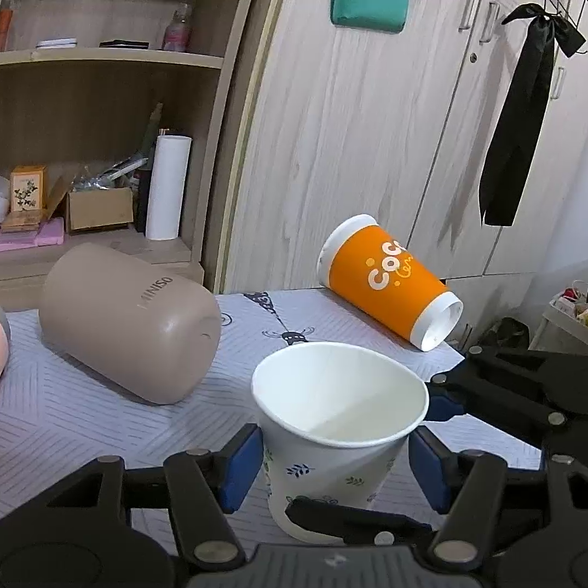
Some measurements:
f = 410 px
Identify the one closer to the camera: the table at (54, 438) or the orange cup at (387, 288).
The table is nearer.
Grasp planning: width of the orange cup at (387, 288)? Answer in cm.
That'd be about 7.0 centimeters.
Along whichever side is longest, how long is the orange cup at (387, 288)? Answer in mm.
150 millimeters, roughly.
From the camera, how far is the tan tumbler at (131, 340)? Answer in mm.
That's 196 millimeters.
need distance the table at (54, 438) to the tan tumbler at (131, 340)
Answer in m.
Straight line: 0.074 meters.
